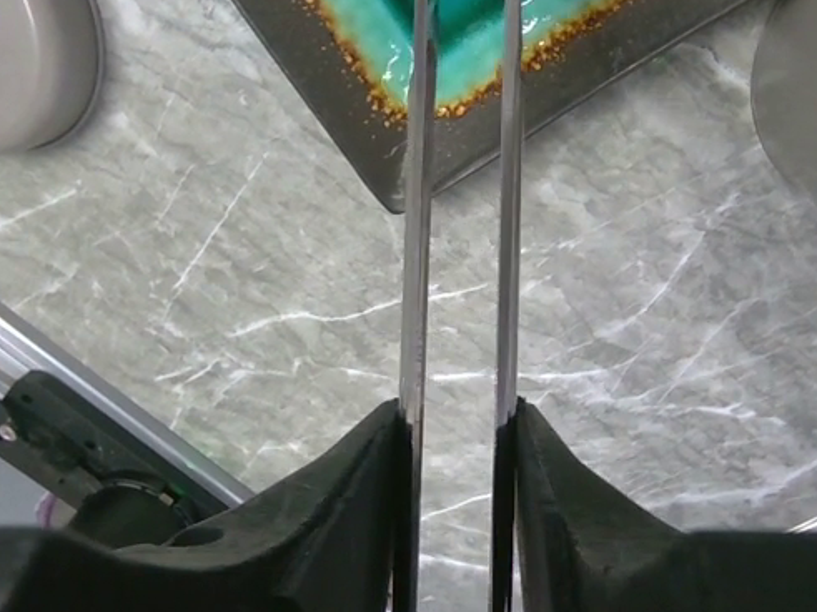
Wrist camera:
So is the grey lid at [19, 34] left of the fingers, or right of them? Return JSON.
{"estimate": "left"}

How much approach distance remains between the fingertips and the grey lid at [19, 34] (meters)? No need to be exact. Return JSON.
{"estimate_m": 0.16}

